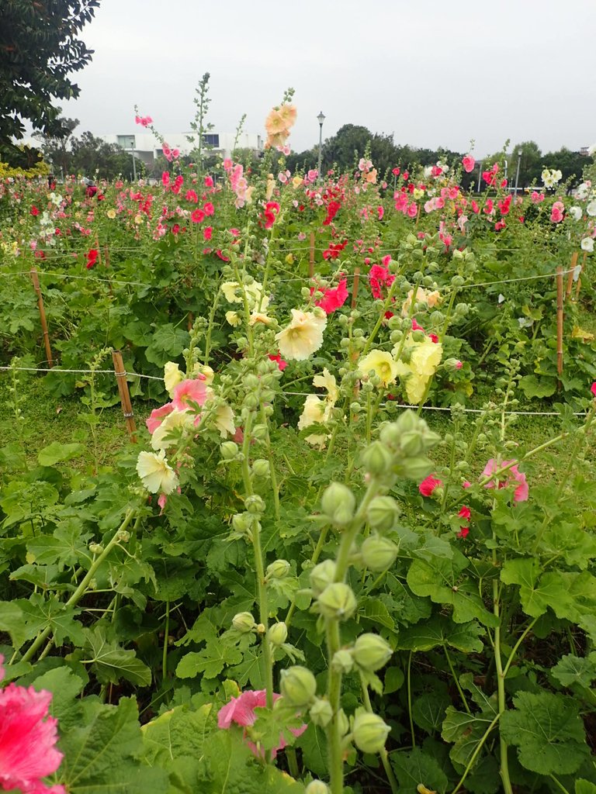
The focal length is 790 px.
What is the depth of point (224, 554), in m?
1.200
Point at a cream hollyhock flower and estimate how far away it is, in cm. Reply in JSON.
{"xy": [301, 335], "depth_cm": 131.1}
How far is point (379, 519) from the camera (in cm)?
76.6
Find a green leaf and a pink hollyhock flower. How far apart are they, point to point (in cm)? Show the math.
Green leaf: pixel (546, 733), depth: about 111.9 cm
Pink hollyhock flower: pixel (249, 717), depth: about 99.1 cm
Offset across the image: about 41.9 cm
Depth offset = 111.9 - 99.1 = 12.8 cm
Total distance = sqrt(offset across the image^2 + depth offset^2) = sqrt(41.9^2 + 12.8^2) = 43.8 cm
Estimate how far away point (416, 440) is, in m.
0.762
